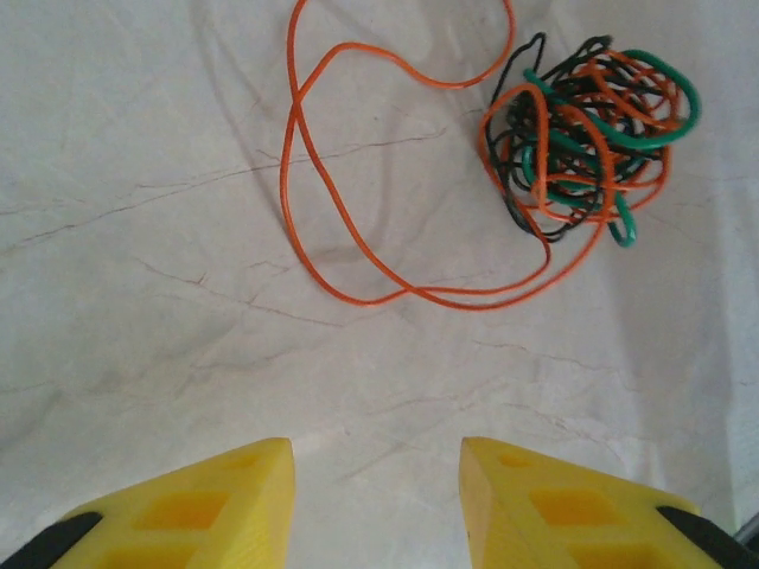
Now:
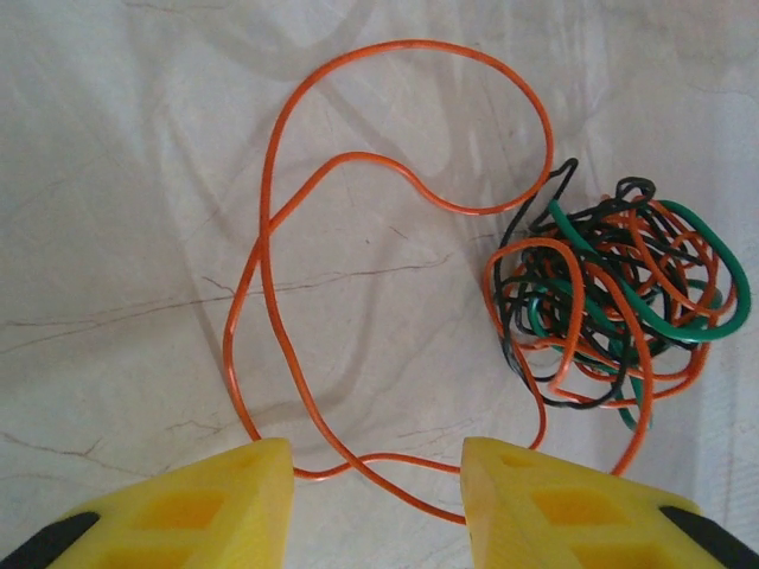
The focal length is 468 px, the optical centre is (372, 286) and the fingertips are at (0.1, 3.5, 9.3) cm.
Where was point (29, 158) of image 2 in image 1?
[130, 67]
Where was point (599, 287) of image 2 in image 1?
[575, 126]
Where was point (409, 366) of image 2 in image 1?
[428, 222]
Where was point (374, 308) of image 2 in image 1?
[390, 173]
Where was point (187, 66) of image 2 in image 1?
out of view
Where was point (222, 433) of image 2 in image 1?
[290, 271]
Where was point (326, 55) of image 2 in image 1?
out of view
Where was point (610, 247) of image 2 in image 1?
[584, 98]
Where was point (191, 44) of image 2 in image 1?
out of view
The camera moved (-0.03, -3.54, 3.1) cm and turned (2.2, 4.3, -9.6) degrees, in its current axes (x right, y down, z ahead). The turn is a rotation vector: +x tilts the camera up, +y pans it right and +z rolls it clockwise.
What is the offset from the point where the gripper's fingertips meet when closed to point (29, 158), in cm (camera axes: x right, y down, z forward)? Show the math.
Match in image 1: (130, 67)
Lens distortion: small
Without the rotation = (130, 67) rotated by (-2.2, -4.3, 9.6) degrees = (129, 40)
Disparity in y = 40 - 158 = -118 px
Pixels from centre = 40 - 286 = -246 px
Depth = (focal length · move down - pixels from centre · move ahead) / disparity = (468 · (-3.54) - (-246) · 3.1) / (-118) = (-1656.72 - (-762.6)) / (-118) = -894.12 / (-118) = 7.6 cm
Right of the camera = (x - centre x) · depth / focal length = (29 - 372) · 7.6 / 468 = -5.6 cm
Down from the camera = (y - centre y) · depth / focal length = (158 - 286) · 7.6 / 468 = -2.1 cm
Offset = (right, down, depth) - fingertips = (-5.6, -2.1, 7.6) - (0.1, 3.5, 9.3) = (-5.7, -5.6, -1.7) cm
Between the fingers? no
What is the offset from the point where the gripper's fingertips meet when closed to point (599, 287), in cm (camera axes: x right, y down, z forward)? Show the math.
Match in image 1: (575, 126)
Lens distortion: small
Without the rotation = (575, 126) rotated by (-2.2, -4.3, 9.6) degrees = (554, 182)
Disparity in y = 182 - 287 = -105 px
Pixels from centre = 182 - 286 = -104 px
Depth = (focal length · move down - pixels from centre · move ahead) / disparity = (468 · (-3.54) - (-104) · 3.1) / (-105) = (-1656.72 - (-322.4)) / (-105) = -1334.32 / (-105) = 12.7 cm
Right of the camera = (x - centre x) · depth / focal length = (599 - 372) · 12.7 / 468 = 6.2 cm
Down from the camera = (y - centre y) · depth / focal length = (287 - 286) · 12.7 / 468 = 0.0 cm
Offset = (right, down, depth) - fingertips = (6.2, 0.0, 12.7) - (0.1, 3.5, 9.3) = (6.1, -3.5, 3.4) cm
Between the fingers? no
